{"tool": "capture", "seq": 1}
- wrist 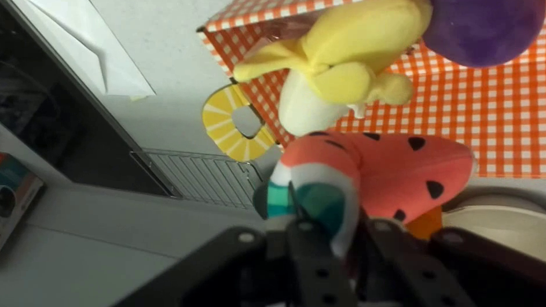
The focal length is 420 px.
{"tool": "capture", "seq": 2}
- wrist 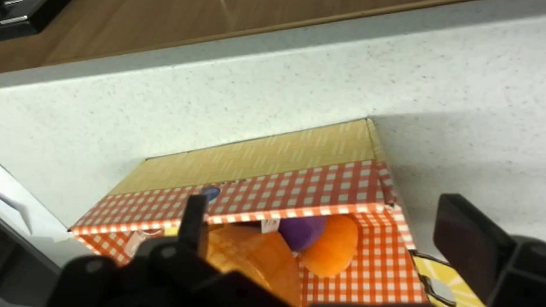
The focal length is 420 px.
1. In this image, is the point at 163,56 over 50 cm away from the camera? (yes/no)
No
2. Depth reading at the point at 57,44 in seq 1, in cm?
50.9 cm
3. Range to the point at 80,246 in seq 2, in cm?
60.3 cm
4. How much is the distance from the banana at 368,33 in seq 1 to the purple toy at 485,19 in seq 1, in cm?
6.3 cm
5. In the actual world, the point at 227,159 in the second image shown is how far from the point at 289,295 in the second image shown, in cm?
11.7 cm
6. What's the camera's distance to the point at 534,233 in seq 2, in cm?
39.0 cm
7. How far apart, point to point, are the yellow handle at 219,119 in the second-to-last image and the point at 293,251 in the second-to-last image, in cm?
23.7 cm
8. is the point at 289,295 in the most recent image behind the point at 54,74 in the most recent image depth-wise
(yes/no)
No
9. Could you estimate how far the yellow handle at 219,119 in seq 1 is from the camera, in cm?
33.7 cm
